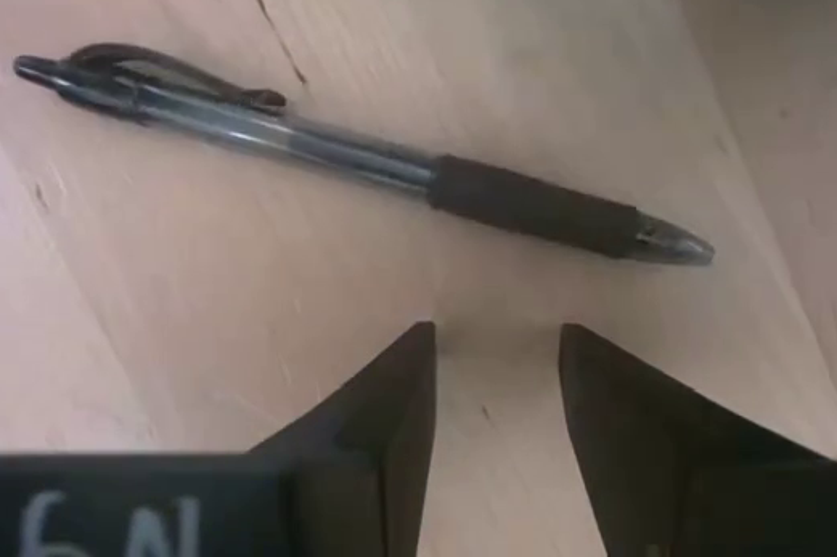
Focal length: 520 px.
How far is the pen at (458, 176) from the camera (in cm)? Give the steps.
Real size ≈ 14.3 cm
Edges: (44, 57), (714, 250)
Size in the image = √((714 - 44)² + (250 - 57)²) = 697 px
Distance = focal length × real size / size in the image = 520 × 14.3 / 697 = 10.7 cm
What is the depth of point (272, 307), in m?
0.11
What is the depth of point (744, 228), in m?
0.10
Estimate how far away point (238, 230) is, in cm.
11.1
